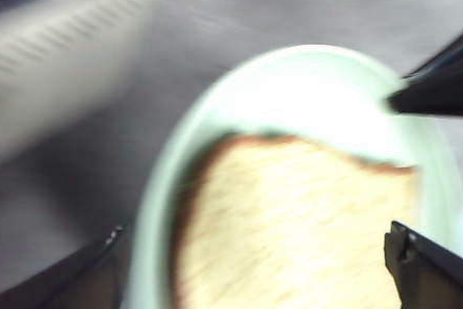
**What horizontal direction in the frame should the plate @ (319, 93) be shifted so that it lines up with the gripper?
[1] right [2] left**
2

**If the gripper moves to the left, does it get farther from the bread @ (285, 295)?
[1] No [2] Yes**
2

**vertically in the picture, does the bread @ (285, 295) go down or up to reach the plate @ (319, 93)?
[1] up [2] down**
1

